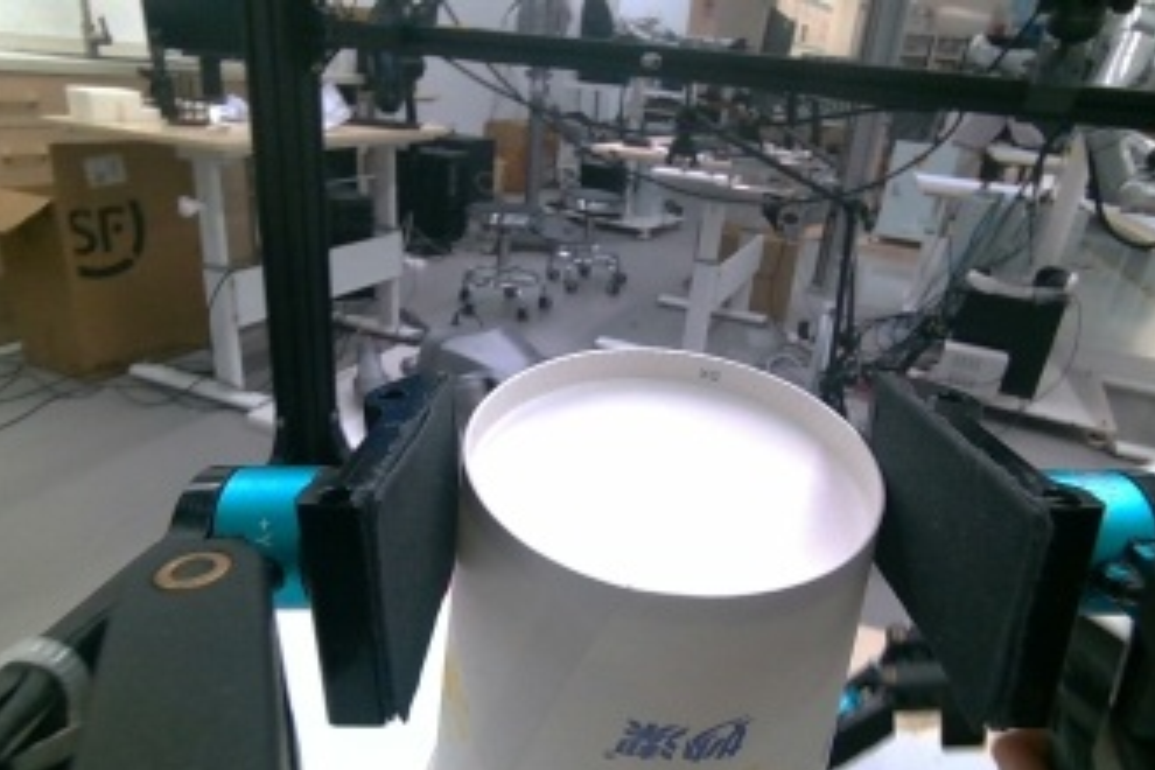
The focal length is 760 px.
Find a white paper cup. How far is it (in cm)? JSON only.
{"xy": [642, 645], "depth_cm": 7.1}
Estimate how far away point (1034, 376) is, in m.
2.539
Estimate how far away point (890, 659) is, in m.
0.311
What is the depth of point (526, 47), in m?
0.948
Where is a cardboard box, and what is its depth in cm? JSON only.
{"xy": [103, 267], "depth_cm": 210.6}
